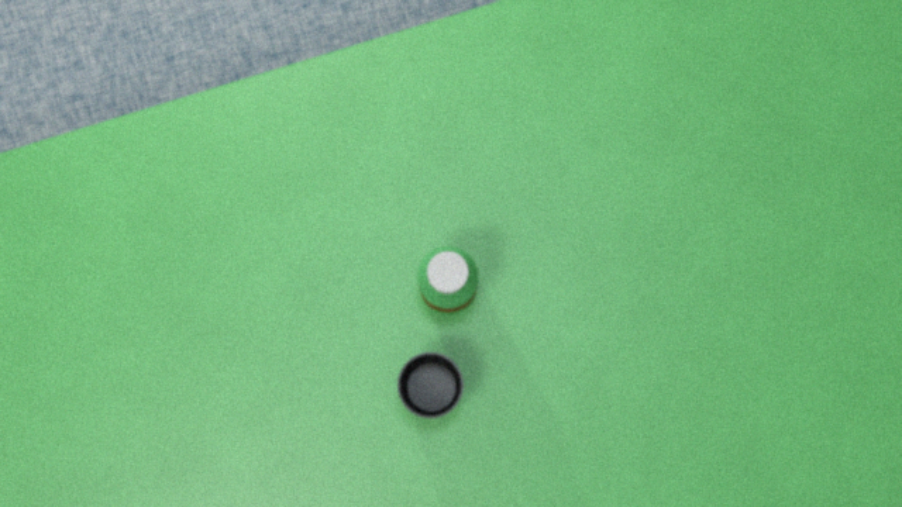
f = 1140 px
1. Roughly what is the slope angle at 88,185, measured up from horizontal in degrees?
About 0 deg
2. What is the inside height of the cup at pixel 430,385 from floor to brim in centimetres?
About 5.3 centimeters
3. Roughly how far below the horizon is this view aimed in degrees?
About 82 deg
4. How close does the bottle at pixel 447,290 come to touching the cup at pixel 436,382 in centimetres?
About 3.4 centimeters
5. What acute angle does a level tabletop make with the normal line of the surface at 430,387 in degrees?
About 90 deg
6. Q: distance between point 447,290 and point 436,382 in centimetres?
About 11.5 centimeters
